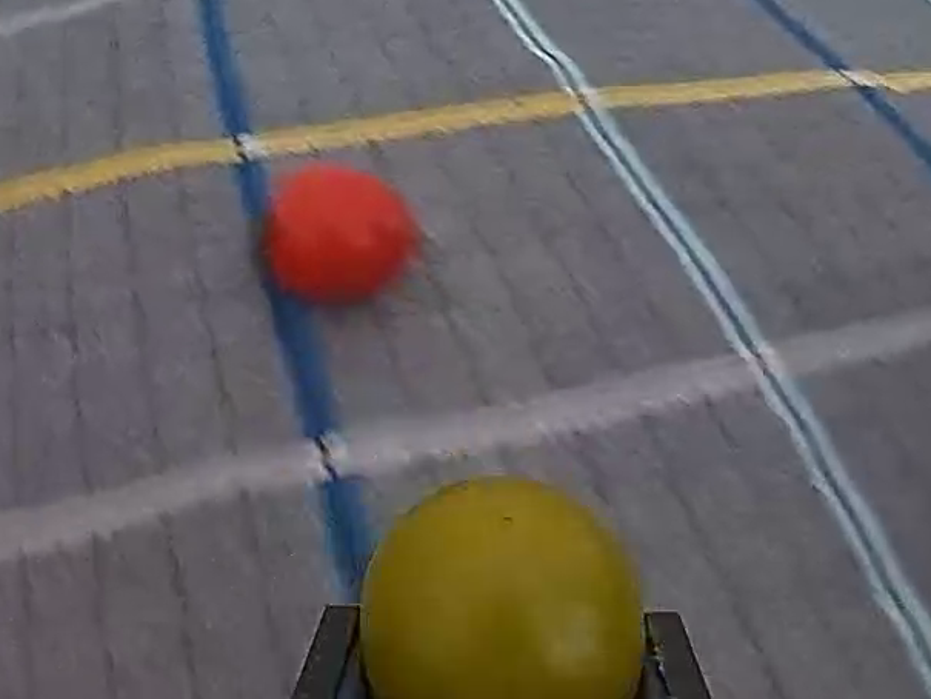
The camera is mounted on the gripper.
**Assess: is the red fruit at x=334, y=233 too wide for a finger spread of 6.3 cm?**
No

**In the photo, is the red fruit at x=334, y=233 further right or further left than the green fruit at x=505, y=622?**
Left

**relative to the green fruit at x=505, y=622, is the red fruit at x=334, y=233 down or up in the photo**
Up

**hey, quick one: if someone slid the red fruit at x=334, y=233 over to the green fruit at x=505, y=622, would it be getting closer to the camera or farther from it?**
Closer

